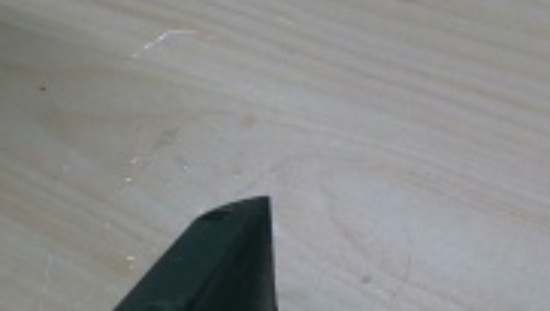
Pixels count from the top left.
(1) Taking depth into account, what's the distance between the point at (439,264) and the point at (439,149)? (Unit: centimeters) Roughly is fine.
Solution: About 4 cm, straight-line.
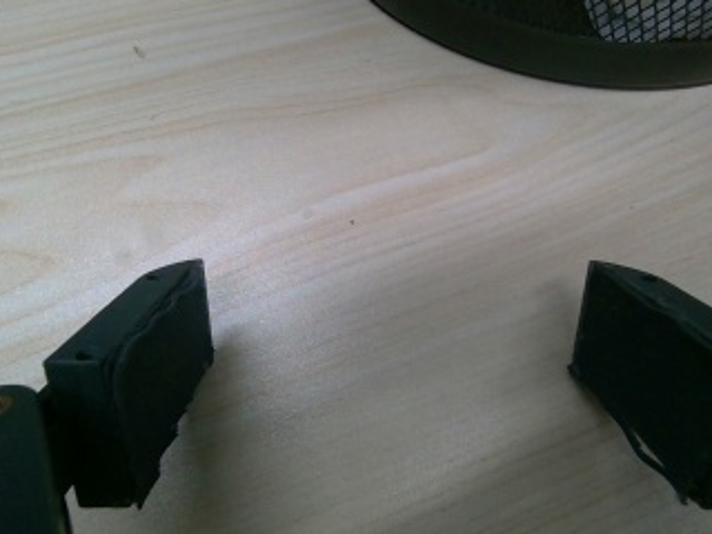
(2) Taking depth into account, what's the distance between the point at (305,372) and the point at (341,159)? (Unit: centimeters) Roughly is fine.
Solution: About 6 cm, straight-line.
